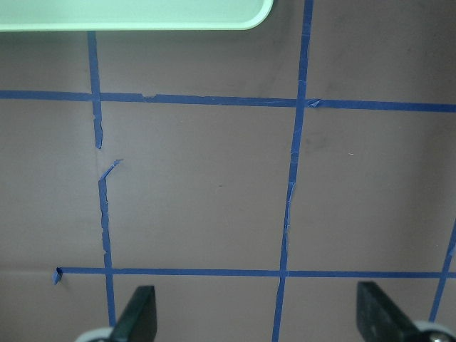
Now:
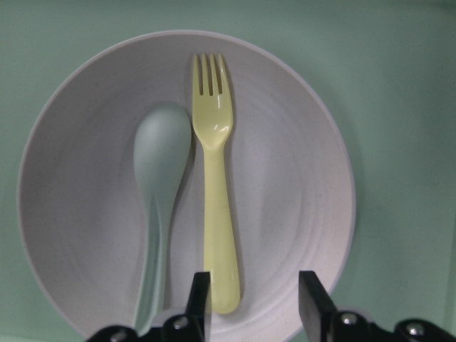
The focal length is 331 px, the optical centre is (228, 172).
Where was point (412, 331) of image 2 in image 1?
on the gripper
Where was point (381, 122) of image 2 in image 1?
out of view
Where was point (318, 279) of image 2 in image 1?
on the gripper
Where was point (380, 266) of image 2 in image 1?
out of view
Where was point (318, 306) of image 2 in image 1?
on the gripper
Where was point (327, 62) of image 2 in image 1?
out of view
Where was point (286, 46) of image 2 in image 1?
out of view
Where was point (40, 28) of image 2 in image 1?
out of view
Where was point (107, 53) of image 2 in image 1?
out of view
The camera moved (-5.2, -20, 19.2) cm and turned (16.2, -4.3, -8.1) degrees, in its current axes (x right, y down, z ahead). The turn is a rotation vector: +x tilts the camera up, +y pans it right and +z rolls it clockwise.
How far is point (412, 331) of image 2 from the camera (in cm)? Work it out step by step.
Same point in image 1: it moves with the camera, so can't triangulate
Depth ≈ 10.2 cm
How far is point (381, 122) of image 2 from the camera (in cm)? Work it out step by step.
Same point in image 1: out of view, so can't triangulate
Depth ≈ 20.4 cm
